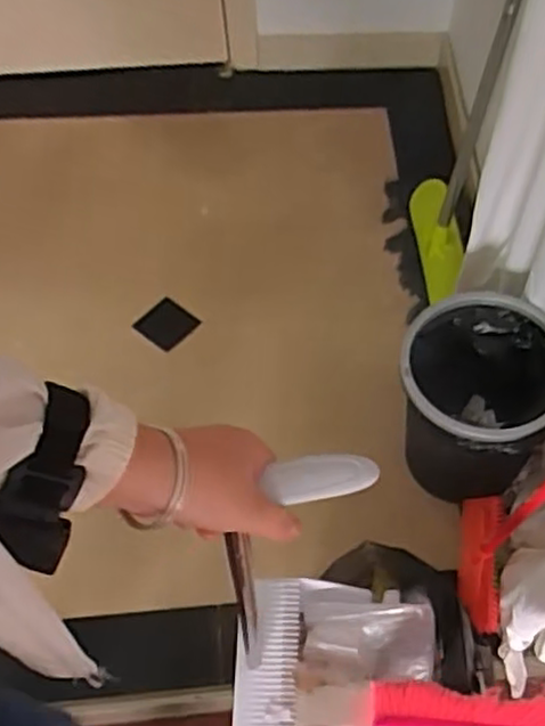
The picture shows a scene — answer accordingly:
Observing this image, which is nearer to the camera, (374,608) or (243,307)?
(374,608)

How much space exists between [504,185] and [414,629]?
73.1cm

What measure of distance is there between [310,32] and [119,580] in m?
1.38

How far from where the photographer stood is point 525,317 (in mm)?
1258

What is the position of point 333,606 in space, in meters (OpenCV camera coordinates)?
(0.086, 0.350, 1.095)

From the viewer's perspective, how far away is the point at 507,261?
1.33 m

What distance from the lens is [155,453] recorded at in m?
0.45

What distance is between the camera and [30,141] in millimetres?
1915

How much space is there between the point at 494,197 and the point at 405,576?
647 mm

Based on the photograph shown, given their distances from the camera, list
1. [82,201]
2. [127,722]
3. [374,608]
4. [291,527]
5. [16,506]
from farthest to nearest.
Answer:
[82,201] > [127,722] > [374,608] > [291,527] > [16,506]

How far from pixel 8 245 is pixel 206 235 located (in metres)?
0.43

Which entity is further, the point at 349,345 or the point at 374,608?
the point at 349,345

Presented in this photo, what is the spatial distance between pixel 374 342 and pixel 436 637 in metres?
0.75

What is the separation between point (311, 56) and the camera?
2.08 m

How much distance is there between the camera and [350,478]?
492 mm

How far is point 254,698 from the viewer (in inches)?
39.16

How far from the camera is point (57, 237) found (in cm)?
184.7

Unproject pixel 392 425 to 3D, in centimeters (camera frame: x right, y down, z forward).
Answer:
(24.8, 13.0, 161.2)

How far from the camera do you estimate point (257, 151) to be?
6.046 ft

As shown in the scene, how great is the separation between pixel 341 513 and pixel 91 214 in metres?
0.84

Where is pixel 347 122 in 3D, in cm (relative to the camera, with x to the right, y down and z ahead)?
(17.9, -52.9, 191.1)

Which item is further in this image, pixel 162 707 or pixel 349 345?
pixel 349 345

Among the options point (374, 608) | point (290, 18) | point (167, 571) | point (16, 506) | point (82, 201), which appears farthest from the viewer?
point (290, 18)
